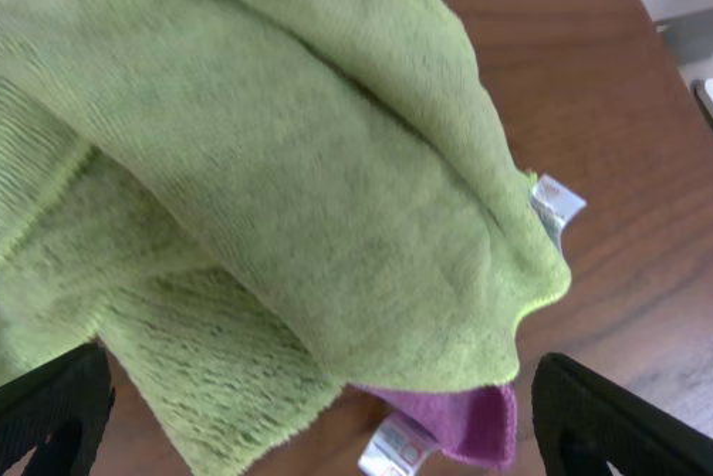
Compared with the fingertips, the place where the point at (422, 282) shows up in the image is higher.
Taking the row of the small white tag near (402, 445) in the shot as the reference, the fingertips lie above it.
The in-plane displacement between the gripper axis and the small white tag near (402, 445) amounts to 3.3 cm to the right and 8.7 cm down.
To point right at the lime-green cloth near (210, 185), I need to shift 2.9 cm to the left and 2.8 cm up.
